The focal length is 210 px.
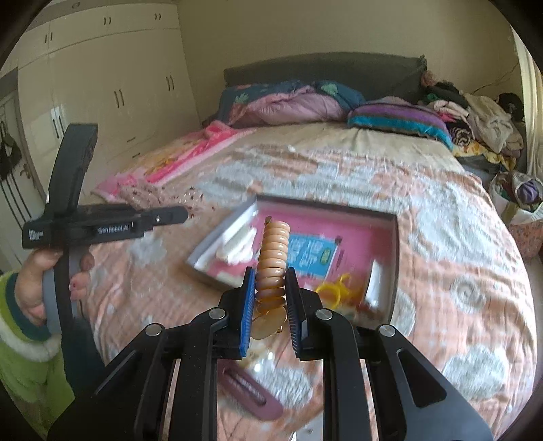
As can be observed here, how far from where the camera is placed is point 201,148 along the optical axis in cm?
97.0

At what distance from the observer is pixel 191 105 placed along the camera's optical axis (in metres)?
2.507

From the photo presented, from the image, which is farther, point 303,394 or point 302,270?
point 302,270

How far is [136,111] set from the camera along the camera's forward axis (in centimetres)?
182.5

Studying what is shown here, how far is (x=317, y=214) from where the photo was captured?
40.8 cm

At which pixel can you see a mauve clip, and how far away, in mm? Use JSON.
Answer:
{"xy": [250, 393], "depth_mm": 168}

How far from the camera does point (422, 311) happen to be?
0.672ft

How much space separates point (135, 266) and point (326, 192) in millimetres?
466

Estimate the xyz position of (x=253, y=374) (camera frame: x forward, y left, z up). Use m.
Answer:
(0.193, 0.019, -0.174)

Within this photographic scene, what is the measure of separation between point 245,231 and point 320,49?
2.253m

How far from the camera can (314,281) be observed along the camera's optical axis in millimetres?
291

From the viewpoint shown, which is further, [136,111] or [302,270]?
[136,111]

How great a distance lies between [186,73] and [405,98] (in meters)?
2.746

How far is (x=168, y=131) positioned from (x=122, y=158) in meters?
0.750

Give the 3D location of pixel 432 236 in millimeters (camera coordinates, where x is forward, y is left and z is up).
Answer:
(309, -312, -28)

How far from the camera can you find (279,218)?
429 mm

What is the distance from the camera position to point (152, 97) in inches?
76.07

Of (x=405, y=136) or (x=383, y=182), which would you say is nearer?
(x=383, y=182)
